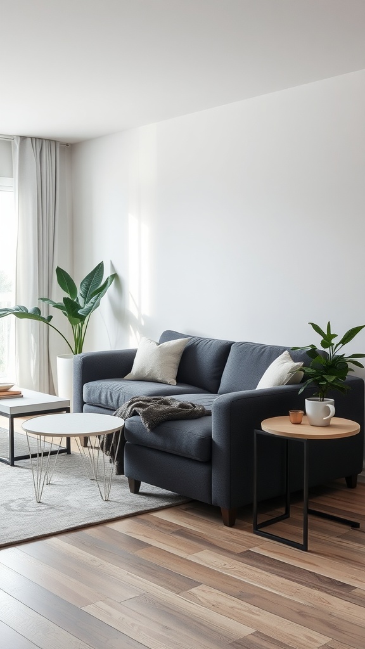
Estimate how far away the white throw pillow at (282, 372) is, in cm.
387.3
